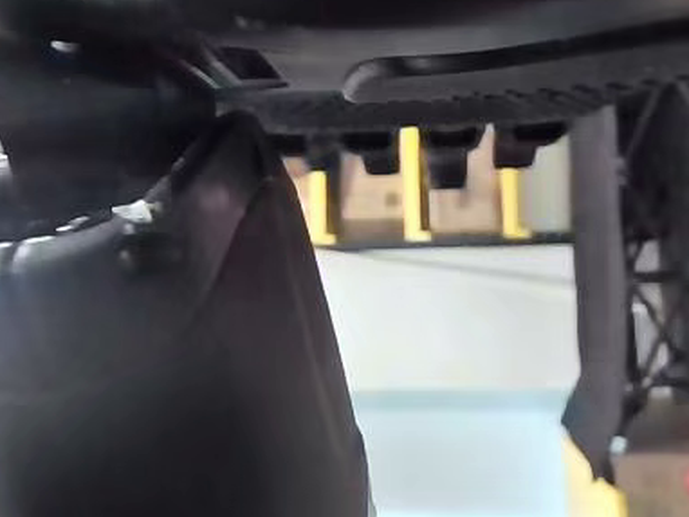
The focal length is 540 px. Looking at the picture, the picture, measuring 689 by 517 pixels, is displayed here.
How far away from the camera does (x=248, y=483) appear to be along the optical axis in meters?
0.080

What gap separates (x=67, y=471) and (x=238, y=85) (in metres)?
0.055

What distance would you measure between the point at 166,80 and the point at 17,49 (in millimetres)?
18

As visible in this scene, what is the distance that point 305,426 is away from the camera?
0.087m

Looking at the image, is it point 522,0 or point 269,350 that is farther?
point 269,350

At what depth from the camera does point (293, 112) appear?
9.1cm

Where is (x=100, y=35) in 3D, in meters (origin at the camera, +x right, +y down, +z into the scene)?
(-0.029, -0.026, 0.063)

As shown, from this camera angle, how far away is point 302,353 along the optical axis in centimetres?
8.8

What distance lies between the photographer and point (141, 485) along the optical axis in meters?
0.072

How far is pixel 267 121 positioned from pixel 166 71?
2.7cm

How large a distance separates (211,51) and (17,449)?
5.4cm

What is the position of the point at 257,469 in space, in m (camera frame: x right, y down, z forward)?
(-0.012, 0.030, 0.080)

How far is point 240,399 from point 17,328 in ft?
0.094

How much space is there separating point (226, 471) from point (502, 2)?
0.225ft

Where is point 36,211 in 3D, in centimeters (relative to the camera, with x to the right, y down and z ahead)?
(-4.2, -0.6, 7.5)

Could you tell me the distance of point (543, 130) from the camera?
112 mm

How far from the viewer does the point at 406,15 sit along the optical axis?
5.9 centimetres

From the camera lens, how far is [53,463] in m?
0.070

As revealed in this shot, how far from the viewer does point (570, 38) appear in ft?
0.206
